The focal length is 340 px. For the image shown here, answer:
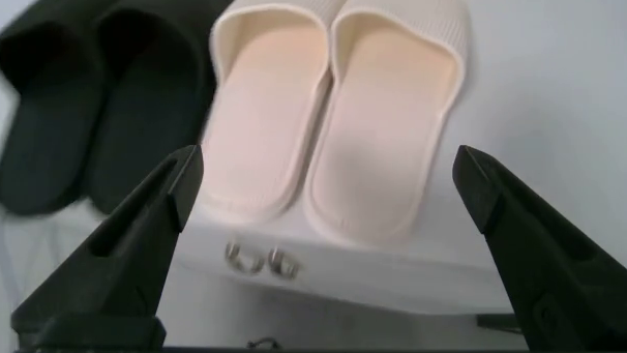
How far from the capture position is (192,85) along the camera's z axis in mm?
316

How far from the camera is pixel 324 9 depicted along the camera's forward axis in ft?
0.895

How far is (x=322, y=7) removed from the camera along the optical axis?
273 millimetres

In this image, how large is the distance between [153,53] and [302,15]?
0.537 feet

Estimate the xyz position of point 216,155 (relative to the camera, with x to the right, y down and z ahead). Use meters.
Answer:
(-0.077, -0.016, 0.268)

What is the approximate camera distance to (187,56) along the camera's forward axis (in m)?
0.325

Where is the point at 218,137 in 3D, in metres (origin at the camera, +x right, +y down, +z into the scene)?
(-0.078, -0.032, 0.278)

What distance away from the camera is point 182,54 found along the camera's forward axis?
0.329 m

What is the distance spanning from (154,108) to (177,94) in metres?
0.025

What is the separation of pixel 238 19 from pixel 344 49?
9.4cm

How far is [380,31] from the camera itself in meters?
0.285

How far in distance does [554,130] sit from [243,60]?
25.5cm

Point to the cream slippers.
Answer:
[334,111]

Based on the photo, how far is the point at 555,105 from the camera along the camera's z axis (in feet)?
0.821

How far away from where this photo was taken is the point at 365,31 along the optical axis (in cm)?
28.4
